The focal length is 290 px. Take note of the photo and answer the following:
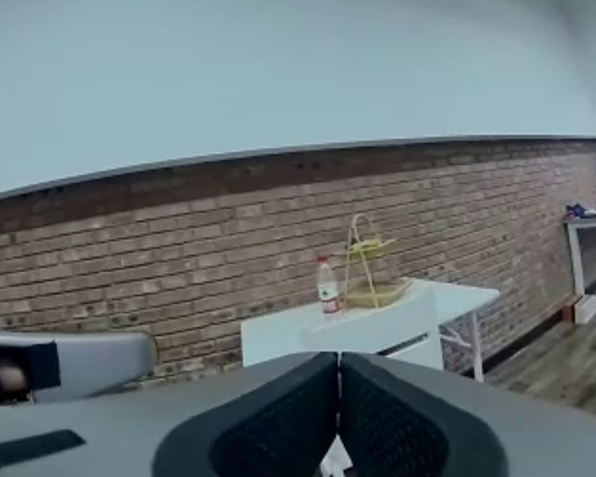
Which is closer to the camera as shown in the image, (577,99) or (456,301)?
(456,301)

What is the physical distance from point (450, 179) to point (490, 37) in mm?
1164

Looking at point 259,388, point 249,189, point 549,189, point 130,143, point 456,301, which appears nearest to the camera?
point 259,388

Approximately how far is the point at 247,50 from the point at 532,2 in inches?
109.56

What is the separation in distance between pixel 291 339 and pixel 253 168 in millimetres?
750

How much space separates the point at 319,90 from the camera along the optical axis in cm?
119.4

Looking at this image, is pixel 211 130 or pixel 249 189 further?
pixel 249 189

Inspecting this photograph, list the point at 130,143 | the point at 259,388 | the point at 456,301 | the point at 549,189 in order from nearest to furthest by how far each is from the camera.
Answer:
1. the point at 259,388
2. the point at 456,301
3. the point at 130,143
4. the point at 549,189

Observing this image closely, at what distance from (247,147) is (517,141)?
6.027ft

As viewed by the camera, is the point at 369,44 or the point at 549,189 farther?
the point at 549,189

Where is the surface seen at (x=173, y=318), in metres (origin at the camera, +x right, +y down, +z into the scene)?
(-0.520, 0.333, 1.164)

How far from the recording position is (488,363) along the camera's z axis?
1475 millimetres

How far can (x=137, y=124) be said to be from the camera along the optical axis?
104.3 centimetres

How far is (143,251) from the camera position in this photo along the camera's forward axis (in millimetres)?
1155

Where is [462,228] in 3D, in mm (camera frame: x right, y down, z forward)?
(929, -44, 1470)

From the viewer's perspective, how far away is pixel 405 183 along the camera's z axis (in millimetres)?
1408

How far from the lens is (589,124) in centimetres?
169.5

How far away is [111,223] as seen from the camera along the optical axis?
113.2 centimetres

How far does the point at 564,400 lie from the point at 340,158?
1.65 meters

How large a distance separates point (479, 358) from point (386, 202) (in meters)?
0.82

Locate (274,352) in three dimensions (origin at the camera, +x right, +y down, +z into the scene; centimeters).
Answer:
(-7.1, 32.3, 80.0)

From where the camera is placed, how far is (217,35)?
1106 millimetres

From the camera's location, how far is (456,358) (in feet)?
4.73
